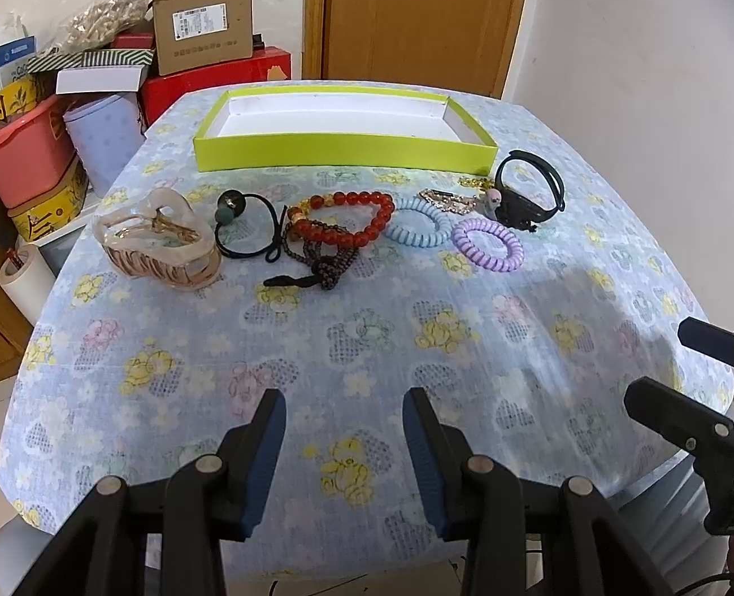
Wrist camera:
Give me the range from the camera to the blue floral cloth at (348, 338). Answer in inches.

About 7.0 in

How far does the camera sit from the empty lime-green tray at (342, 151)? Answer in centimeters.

About 28.1 cm

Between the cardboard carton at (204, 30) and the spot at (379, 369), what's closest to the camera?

The spot at (379, 369)

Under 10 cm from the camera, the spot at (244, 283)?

No

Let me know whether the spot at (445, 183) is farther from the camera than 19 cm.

Yes

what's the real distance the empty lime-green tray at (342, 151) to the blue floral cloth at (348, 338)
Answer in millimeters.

About 180 mm

